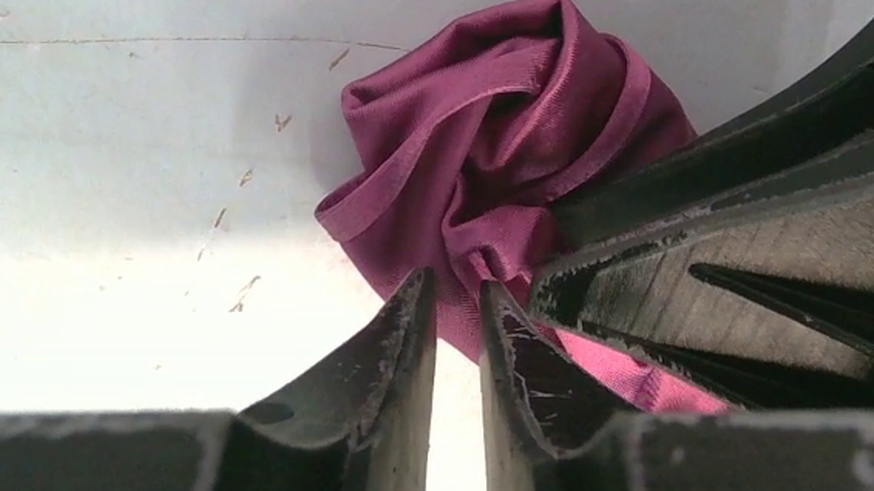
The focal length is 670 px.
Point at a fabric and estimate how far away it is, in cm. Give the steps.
Location: (521, 108)
Edge pixels: (363, 272), (597, 33)
Size in the image = sqrt((597 - 363)^2 + (272 - 33)^2) = 334 px
Actual size: about 7.7 cm
Depth = focal length * actual size / size in the image = 670 * 7.7 / 334 = 15.4 cm
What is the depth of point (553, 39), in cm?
15.0
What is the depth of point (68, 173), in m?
0.141
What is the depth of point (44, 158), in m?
0.139
